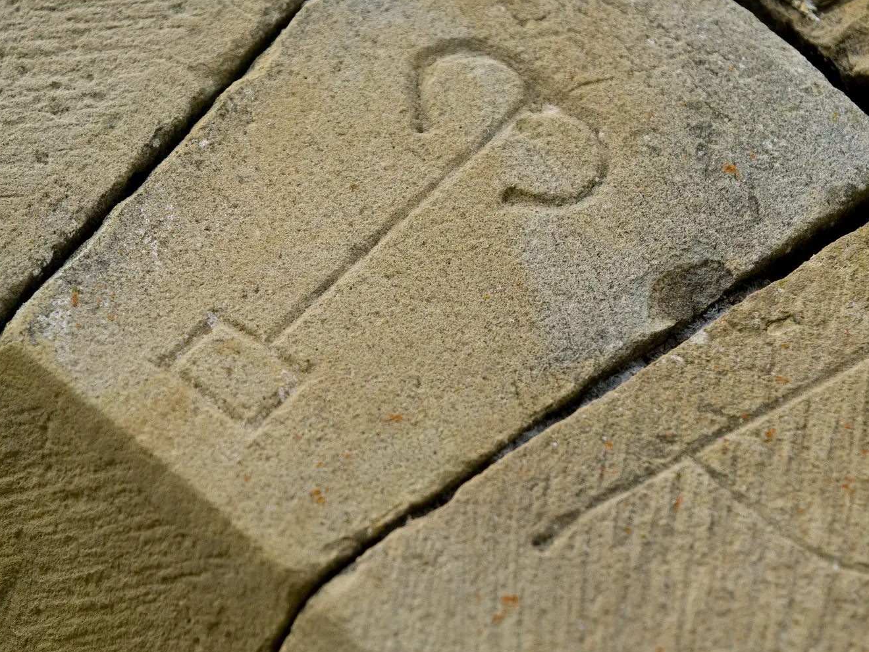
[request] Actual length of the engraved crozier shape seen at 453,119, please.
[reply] 0.128 m
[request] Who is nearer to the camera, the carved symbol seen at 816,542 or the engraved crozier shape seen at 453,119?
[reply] The carved symbol
